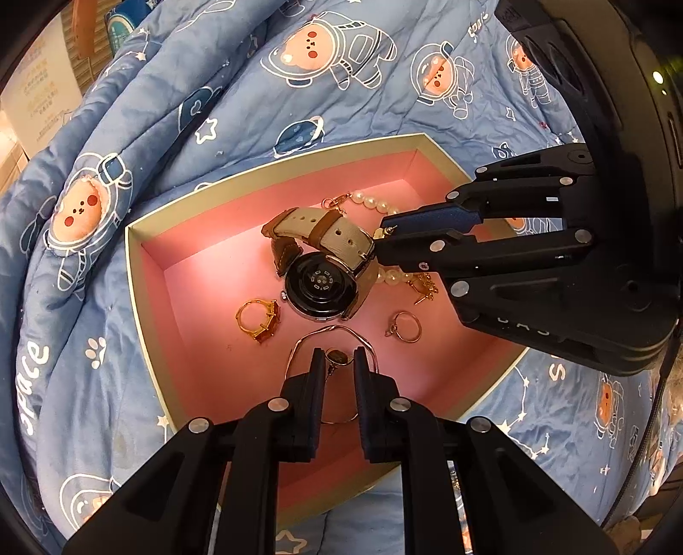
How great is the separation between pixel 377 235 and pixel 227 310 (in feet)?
0.319

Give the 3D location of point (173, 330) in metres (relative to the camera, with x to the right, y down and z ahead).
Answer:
(-0.090, 0.023, 0.118)

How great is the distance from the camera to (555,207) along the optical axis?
93 mm

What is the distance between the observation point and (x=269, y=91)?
0.150m

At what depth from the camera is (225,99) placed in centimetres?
14.7

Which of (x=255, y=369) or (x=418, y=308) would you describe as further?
(x=418, y=308)

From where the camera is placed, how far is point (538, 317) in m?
0.060

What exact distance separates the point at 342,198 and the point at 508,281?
13.4cm

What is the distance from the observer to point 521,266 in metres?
0.075

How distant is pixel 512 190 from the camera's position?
0.100 metres

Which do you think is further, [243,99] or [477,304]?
[243,99]

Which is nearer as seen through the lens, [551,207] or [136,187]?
[551,207]

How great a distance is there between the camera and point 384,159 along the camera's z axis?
167mm

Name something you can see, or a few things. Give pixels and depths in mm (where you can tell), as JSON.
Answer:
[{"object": "watch", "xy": [320, 284], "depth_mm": 143}, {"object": "blue quilt", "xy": [128, 179], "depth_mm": 112}, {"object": "thin wavy bangle", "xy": [342, 331]}, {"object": "thin ring", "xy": [405, 327]}, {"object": "pink-lined box", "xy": [273, 169], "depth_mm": 127}, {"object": "amber stone", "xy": [258, 320], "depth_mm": 138}]

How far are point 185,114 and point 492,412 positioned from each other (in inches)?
11.25

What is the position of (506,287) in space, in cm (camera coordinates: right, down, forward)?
(5.4, 0.0, 7.4)

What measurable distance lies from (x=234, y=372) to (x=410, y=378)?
9.6cm

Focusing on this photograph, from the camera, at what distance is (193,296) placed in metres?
0.137
